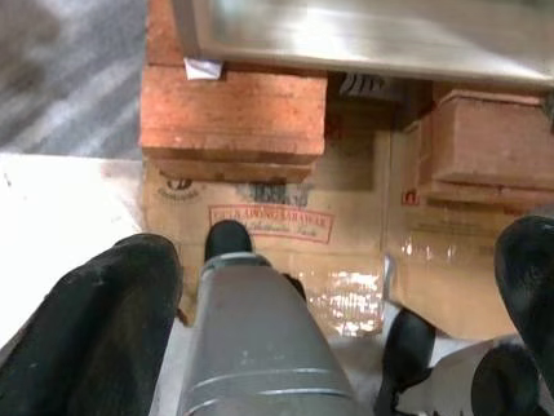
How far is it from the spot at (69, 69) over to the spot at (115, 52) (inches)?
Approximately 2.6 in.
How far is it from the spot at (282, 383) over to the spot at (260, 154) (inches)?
Approximately 15.6 in.
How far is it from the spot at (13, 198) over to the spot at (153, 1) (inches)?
Approximately 12.7 in.
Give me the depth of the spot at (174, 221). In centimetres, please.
It's about 71.4 cm away.
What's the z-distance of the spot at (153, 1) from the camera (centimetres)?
The spot at (153, 1) sits about 57.3 cm away.
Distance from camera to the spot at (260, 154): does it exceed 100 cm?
No
